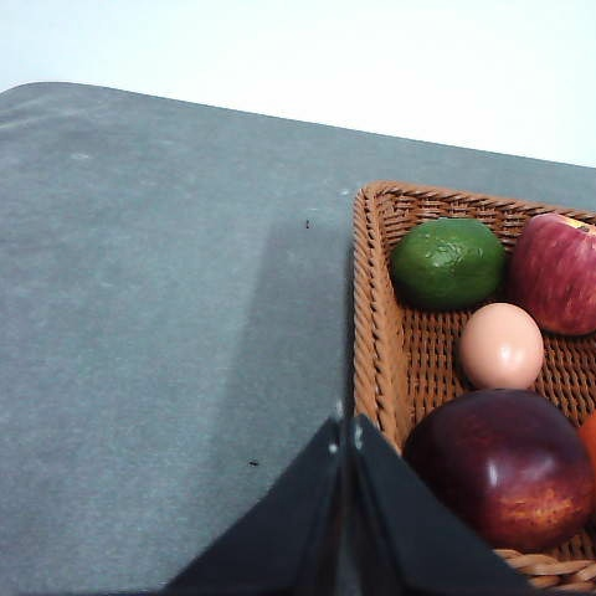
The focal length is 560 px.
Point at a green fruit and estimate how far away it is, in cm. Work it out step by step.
Position in the image: (448, 261)
Endpoints: (448, 219), (448, 308)
Span in the image = 308 − 219 = 89 px
Real span ≈ 5.5 cm
Distance = focal length × real span / span in the image = 560 × 5.5 / 89 = 34.6 cm
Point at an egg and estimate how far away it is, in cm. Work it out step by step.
Position in the image: (501, 353)
Endpoints: (460, 345), (543, 345)
Span in the image = 543 − 460 = 83 px
Real span ≈ 4.2 cm
Distance = focal length × real span / span in the image = 560 × 4.2 / 83 = 28.3 cm
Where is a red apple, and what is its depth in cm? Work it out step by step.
Position in the image: (569, 273)
Endpoints: (553, 330), (583, 222)
Span in the image = √((583 − 553)² + (330 − 222)²) = 112 px
Real span ≈ 6.7 cm
Distance = focal length × real span / span in the image = 560 × 6.7 / 112 = 33.5 cm
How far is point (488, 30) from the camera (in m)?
0.645
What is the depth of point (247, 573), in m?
0.072
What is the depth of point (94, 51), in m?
0.661
